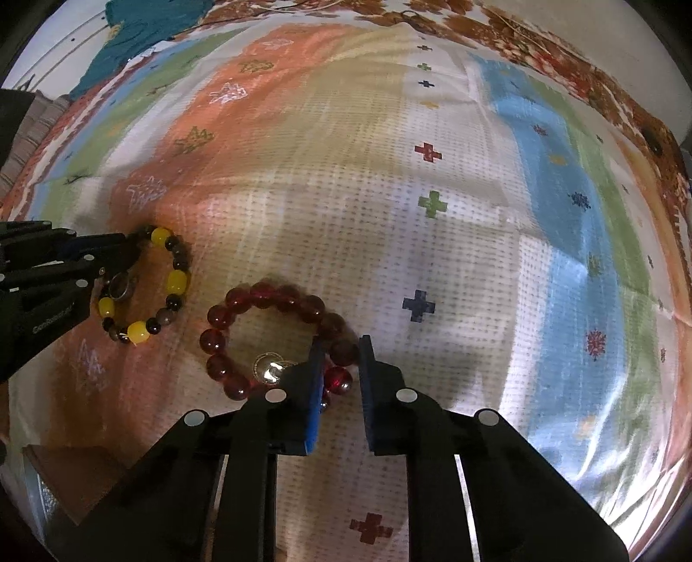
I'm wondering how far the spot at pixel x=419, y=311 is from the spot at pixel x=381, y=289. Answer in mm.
22
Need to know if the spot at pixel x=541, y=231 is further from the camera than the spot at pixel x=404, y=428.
Yep.
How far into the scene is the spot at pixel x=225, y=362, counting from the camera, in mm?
116
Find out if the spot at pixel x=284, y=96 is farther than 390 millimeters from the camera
Nope.
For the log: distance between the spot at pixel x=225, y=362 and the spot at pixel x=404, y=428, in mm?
90
